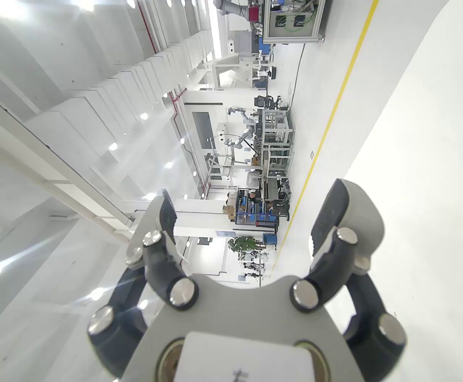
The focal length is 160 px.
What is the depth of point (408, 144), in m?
0.341
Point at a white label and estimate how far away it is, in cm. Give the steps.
Position in the image: (209, 357)
Edges: (180, 357), (311, 357)
Size in pixels = 311 − 180 = 131 px
Physical size ≈ 4.2 cm
Distance from the camera = focal length × physical size ÷ size in pixels = 160 × 4.2 ÷ 131 = 5.1 cm
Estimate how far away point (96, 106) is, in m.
2.990
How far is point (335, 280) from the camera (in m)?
0.072
